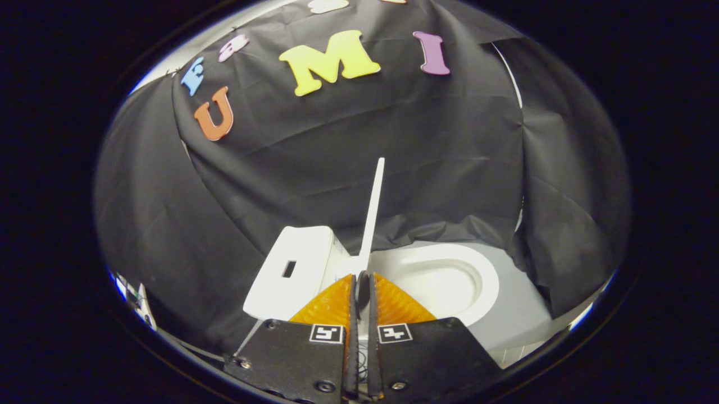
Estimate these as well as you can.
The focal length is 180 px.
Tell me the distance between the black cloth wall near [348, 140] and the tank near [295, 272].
~68.7 cm.
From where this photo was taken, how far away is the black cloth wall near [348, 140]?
~80.9 cm.
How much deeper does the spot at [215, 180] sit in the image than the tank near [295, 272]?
~47.3 cm.
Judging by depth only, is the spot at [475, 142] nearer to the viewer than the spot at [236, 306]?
Yes.
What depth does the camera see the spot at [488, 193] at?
~83.6 cm.
